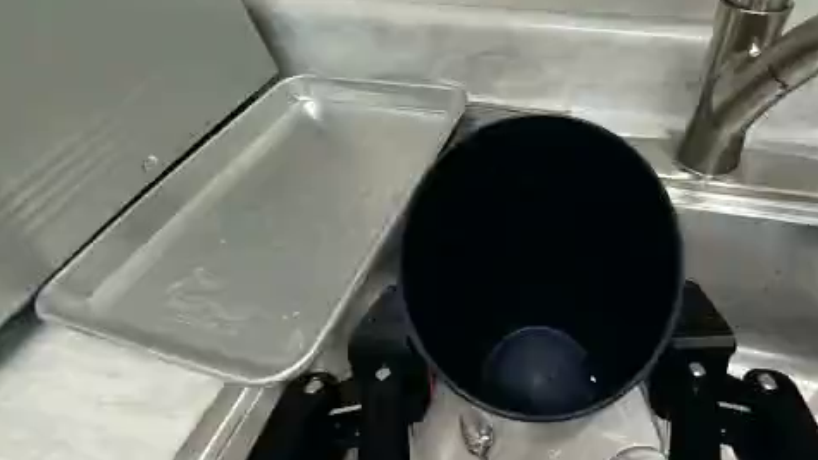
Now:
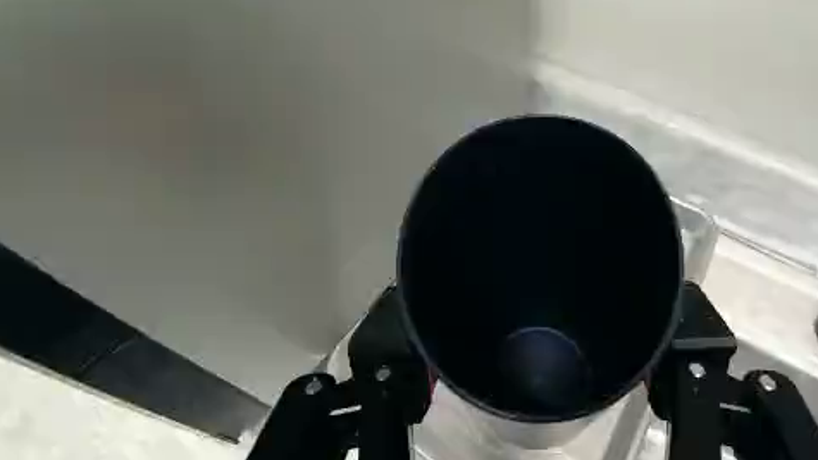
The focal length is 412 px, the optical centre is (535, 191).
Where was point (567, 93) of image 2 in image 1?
[306, 18]
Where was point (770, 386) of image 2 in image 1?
on the gripper
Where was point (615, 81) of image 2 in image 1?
out of view
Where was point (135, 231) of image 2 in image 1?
out of view
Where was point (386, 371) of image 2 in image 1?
on the gripper
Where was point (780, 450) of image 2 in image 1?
on the gripper
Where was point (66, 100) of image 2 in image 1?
out of view
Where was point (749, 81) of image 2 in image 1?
out of view
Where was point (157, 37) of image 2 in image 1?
out of view
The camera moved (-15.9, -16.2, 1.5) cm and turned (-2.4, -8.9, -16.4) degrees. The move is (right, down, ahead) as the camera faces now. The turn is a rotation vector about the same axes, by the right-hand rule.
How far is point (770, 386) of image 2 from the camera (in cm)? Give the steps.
Match in image 1: it moves with the camera, so can't triangulate
Estimated depth ≈ 11.6 cm
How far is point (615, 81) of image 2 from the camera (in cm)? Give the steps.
Match in image 1: out of view, so can't triangulate
Estimated depth ≈ 45.2 cm
